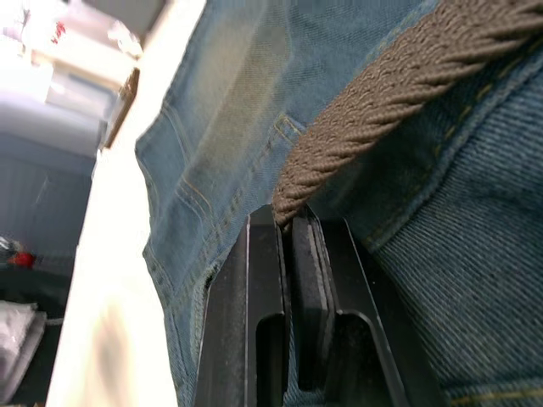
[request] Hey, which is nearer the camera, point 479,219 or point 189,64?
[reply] point 479,219
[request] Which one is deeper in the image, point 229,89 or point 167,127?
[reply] point 167,127
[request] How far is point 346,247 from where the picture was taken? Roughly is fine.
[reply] 7cm
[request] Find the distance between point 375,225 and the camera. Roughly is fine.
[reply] 9cm
